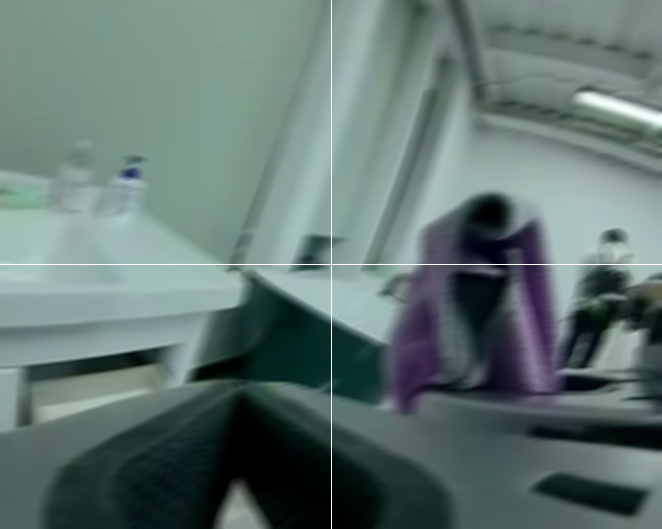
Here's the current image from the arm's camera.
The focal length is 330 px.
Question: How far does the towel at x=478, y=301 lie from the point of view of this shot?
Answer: 5.8 inches

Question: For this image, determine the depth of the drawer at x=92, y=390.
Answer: 18.5 inches

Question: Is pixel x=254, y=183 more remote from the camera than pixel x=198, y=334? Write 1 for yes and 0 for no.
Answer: 1

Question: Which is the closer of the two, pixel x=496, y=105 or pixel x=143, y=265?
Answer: pixel x=143, y=265

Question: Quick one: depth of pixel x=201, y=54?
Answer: 37.9 inches

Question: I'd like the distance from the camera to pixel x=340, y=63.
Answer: 55.0 inches

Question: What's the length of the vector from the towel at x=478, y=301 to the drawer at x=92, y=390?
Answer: 23.6 inches

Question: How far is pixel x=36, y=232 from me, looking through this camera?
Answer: 16.8 inches

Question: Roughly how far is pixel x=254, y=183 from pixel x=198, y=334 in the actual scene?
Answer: 41.0 inches

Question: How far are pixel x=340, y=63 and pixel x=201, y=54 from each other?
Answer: 27.1 inches

